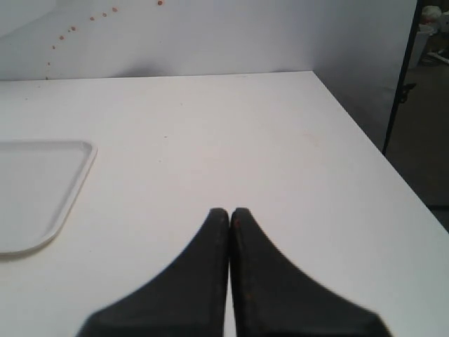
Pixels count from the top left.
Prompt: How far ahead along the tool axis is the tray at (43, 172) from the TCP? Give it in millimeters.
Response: Around 303 millimeters forward.

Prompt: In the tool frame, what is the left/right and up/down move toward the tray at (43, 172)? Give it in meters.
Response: You'd move 0.224 meters to the left and 0.099 meters down.

